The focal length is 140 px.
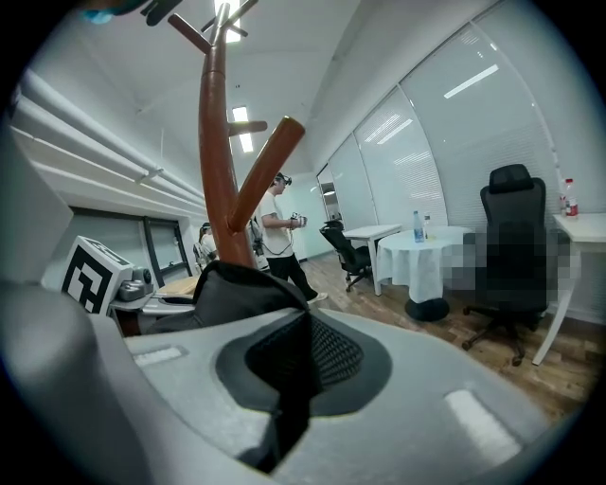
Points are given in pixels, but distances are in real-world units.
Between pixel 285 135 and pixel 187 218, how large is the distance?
3.40m

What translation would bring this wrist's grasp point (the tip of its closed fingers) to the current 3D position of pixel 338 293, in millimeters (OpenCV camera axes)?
(484, 727, 1857)

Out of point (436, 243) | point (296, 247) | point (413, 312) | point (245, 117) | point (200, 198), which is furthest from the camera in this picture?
point (296, 247)

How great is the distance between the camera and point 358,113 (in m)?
1.75

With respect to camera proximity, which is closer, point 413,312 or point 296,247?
point 413,312

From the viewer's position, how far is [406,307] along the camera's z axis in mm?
1194

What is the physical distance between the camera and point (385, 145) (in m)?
1.56

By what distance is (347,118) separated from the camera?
2023 mm

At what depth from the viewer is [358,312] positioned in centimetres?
143.1

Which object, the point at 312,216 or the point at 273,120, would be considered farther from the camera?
the point at 312,216

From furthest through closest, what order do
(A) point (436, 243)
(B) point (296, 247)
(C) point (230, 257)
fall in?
(B) point (296, 247) → (A) point (436, 243) → (C) point (230, 257)

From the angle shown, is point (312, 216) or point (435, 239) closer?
point (435, 239)

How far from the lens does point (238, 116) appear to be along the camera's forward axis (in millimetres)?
1596

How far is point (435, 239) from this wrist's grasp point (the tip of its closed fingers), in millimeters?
1205

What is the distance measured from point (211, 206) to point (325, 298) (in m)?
2.02

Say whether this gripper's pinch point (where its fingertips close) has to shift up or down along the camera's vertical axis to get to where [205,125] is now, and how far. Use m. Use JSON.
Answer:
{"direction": "up", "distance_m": 0.169}

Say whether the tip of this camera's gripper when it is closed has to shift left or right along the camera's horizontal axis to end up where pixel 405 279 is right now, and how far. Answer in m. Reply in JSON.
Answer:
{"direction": "right", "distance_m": 0.715}

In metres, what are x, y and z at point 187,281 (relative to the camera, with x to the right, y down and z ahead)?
(-1.255, 0.458, 1.249)

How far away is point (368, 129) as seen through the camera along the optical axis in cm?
171.4

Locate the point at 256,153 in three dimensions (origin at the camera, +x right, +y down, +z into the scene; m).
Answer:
(-1.398, -2.420, 3.605)

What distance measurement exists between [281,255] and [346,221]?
2.06 m

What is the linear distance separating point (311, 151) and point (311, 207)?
1.67 meters

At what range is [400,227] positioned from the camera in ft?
5.41

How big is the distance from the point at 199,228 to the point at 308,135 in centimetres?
379.0

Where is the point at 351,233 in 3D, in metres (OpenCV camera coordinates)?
(0.676, -0.082, 2.030)

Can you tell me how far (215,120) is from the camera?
107mm

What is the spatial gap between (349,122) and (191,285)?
10.461ft
